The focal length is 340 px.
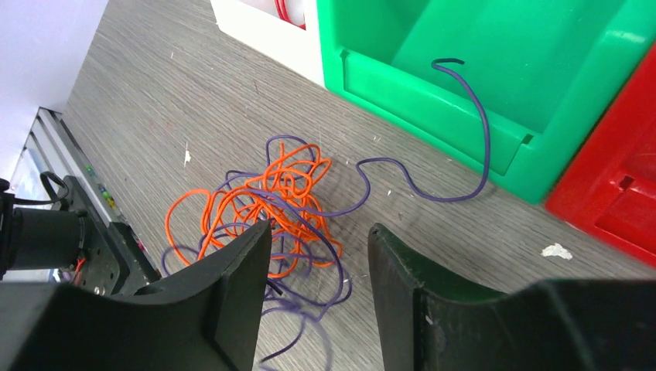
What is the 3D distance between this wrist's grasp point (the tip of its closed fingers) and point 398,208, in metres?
0.058

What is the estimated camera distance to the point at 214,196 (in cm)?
26.4

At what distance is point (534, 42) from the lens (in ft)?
0.523

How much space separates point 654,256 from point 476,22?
0.133 metres

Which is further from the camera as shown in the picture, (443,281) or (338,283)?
(338,283)

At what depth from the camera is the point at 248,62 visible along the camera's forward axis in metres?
0.276

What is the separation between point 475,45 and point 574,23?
4.2cm

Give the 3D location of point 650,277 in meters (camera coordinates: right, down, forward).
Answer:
(0.125, 0.034, 0.127)

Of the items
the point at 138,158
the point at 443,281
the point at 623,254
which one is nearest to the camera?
the point at 443,281

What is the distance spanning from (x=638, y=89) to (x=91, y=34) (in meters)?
0.689

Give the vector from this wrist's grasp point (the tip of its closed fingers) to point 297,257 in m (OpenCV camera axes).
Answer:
(-0.014, 0.026, 0.065)

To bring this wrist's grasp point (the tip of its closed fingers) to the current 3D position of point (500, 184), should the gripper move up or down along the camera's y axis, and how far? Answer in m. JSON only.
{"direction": "up", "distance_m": 0.020}

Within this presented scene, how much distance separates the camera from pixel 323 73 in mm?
181

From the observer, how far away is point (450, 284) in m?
0.078

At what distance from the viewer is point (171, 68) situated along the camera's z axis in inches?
13.46

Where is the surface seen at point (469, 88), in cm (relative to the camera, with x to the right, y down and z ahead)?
(7.0, -4.9, 16.1)

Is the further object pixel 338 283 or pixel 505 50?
pixel 338 283

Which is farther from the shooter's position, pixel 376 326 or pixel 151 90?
pixel 151 90

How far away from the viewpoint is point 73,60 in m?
0.541

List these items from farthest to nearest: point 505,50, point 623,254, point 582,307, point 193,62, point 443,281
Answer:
point 193,62 > point 505,50 > point 623,254 > point 443,281 > point 582,307

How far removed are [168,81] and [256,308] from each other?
0.999 ft

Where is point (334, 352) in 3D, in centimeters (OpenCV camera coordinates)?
(0.6, 9.5, 19.4)

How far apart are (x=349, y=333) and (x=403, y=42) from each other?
17.2 centimetres

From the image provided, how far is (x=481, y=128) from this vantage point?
129 millimetres

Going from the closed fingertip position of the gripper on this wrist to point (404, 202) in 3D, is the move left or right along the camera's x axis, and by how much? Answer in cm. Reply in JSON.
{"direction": "right", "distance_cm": 4.8}

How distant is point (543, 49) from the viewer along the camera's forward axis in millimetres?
157

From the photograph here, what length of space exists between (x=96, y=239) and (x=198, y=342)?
0.359 m
